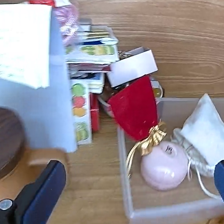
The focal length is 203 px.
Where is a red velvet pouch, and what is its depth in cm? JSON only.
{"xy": [137, 109], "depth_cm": 23.6}
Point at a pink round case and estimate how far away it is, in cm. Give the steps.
Position in the image: (162, 168)
Opposite edges: (146, 183), (184, 150)
Span in the image = √((184 − 146)² + (183 − 150)²) = 50 px
Real span ≈ 6.3 cm
Depth = focal length × real span / span in the image = 203 × 6.3 / 50 = 25.6 cm
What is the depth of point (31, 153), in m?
0.16
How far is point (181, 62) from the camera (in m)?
0.38
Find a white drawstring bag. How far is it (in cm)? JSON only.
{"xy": [209, 134], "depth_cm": 24.3}
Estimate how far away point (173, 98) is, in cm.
28.2
